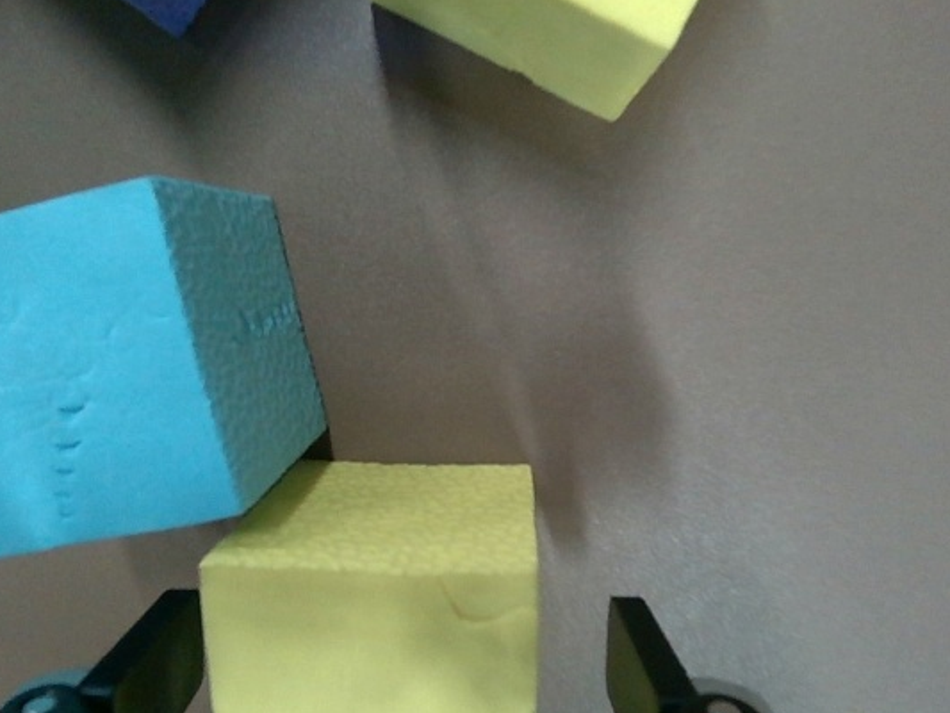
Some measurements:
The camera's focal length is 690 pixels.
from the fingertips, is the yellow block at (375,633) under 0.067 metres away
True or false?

true

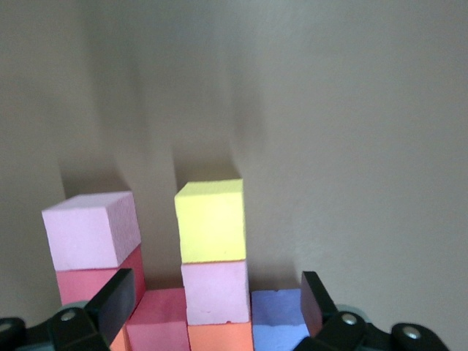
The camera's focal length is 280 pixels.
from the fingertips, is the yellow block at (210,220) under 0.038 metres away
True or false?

false

